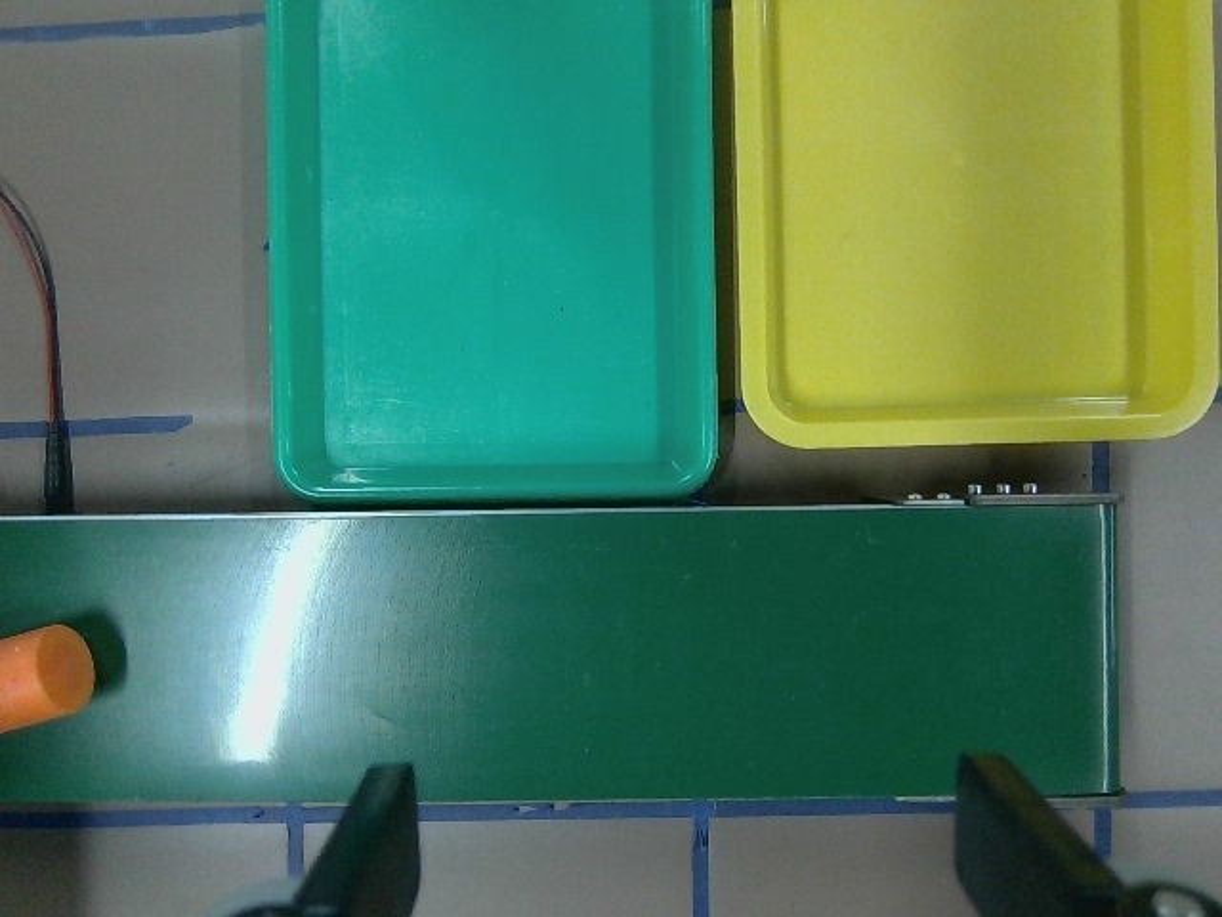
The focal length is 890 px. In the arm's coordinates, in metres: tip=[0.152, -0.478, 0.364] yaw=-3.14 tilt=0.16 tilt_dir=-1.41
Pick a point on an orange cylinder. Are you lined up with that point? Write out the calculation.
Orange cylinder: at (44, 663)
Where the gripper would land: (656, 597)
Offset right in the image ≈ -0.304 m
Offset up in the image ≈ -0.026 m
Image right, in the arm's axes = (cos(yaw), sin(yaw)) = (cos(-3.14), sin(-3.14)) = (-1.000, -0.002)
Image up, in the arm's axes = (-sin(yaw), cos(yaw)) = (0.002, -1.000)
Move = offset right * image right + offset up * image up = -0.304 * (-1.000, -0.002) + (-0.026) * (0.002, -1.000) = (0.304, 0.027) m
New position = tip + move = (0.152, -0.478) + (0.304, 0.027) = (0.456, -0.451) m
Length of the move = sqrt(0.304^2 + 0.027^2) = 0.305 m
Lined up (within 0.02 m)? 0.305 >= 0.02, so no
